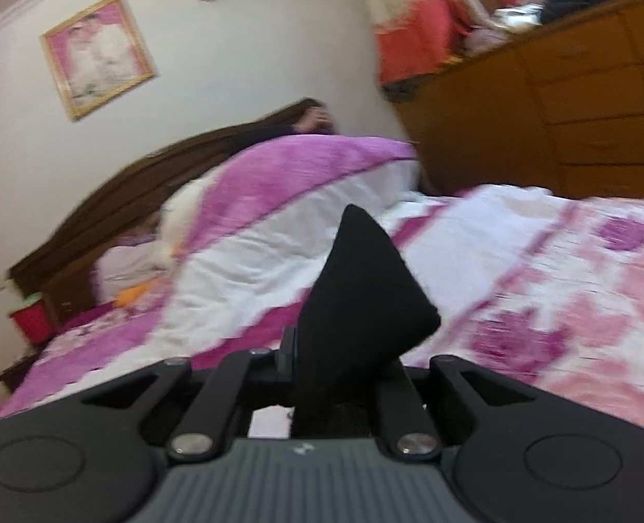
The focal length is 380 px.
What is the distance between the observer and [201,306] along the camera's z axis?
770mm

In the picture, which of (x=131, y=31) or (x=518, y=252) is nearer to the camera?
(x=518, y=252)

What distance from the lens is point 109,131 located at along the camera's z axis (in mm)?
1872

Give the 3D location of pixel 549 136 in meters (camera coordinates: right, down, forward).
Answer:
(0.895, -0.473, 1.257)

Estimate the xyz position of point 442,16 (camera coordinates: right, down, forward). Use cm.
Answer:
(61.5, -120.2, 156.3)

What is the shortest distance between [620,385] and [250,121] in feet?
7.111

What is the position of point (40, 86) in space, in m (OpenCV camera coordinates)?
(-1.698, -1.038, 1.683)

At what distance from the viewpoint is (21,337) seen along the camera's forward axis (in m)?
1.892

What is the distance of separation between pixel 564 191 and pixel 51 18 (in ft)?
9.704

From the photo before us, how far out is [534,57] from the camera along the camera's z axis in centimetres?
111.5

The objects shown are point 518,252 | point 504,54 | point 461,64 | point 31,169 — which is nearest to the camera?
point 518,252

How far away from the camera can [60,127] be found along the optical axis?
177.8 centimetres

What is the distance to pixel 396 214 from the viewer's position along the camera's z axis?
0.877m

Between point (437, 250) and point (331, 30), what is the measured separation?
6.960 ft

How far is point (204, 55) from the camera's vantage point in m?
1.936

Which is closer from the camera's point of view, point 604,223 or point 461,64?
point 604,223

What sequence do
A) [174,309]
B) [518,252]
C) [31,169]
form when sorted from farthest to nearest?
[31,169], [174,309], [518,252]

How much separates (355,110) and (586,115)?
1.451 m

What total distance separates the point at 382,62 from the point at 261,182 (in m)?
1.617

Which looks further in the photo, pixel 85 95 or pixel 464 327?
pixel 85 95

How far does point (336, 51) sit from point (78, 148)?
1668 mm

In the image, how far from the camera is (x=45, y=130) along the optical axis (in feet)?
5.744

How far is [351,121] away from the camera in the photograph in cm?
222.7
